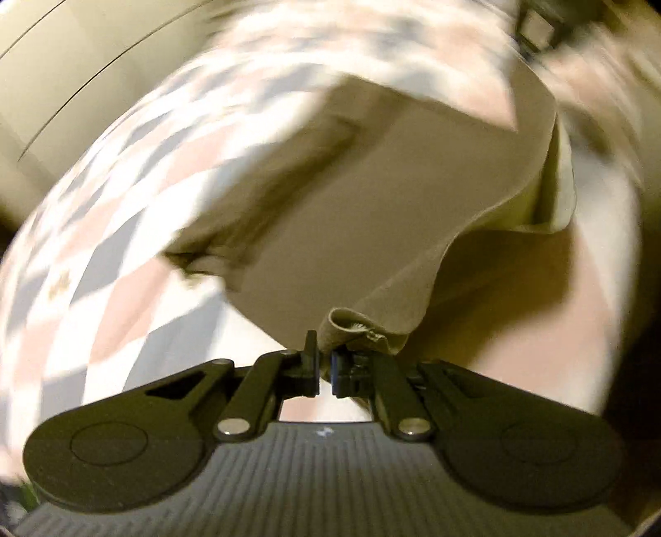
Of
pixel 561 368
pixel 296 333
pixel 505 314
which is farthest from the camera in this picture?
pixel 296 333

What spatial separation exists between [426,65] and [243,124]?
31.7cm

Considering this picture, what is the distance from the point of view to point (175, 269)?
1.152 feet

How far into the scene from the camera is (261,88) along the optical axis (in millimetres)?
531

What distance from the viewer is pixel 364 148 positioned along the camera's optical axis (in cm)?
31.5

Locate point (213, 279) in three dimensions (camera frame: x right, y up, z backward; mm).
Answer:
(-118, -13, -312)

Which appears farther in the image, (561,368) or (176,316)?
(176,316)

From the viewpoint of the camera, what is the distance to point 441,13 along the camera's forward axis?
1.481ft

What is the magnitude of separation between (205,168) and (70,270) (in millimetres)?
338

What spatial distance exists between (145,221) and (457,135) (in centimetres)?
44.9

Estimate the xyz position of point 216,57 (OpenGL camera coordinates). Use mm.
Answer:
(-358, 687, -798)

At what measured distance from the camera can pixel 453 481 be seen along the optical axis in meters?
0.043

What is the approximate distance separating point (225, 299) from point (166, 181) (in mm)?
294

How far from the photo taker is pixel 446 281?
0.706 feet

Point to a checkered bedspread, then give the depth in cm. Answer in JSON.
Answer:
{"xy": [103, 264], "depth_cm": 41.6}

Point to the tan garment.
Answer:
(371, 215)

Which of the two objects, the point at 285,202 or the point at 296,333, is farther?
the point at 285,202

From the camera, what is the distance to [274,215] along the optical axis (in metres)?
0.311

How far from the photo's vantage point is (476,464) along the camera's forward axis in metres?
0.045
